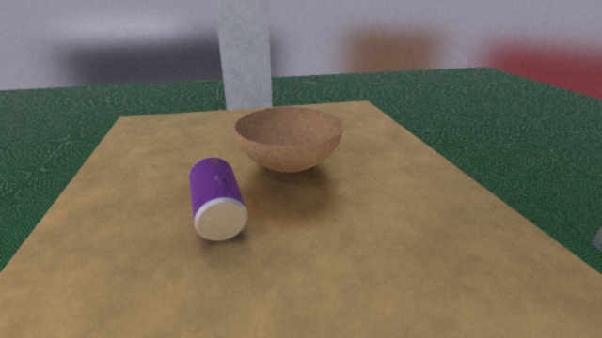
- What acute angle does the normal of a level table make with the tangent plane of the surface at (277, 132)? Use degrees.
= 41
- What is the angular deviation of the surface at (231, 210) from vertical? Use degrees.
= 0
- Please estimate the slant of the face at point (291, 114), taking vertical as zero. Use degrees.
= 10
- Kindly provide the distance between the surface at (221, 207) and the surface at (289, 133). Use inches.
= 12
